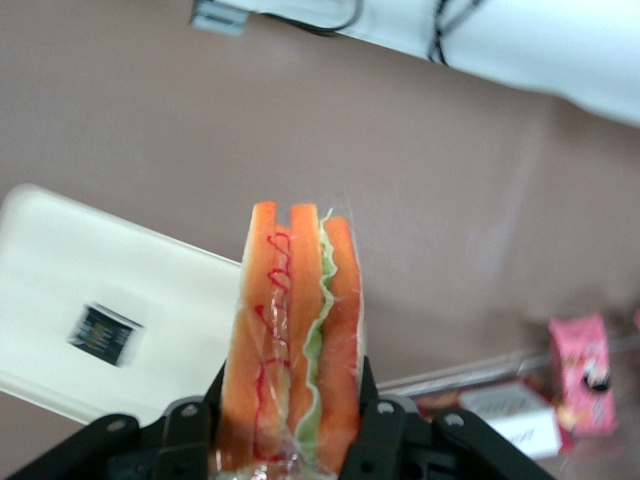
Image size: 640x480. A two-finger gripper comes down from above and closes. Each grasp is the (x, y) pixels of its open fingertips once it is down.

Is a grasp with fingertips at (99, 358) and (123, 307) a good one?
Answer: Yes

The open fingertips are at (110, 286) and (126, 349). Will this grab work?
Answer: No

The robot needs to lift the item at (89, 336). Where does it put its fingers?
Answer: [[90, 359], [115, 298]]

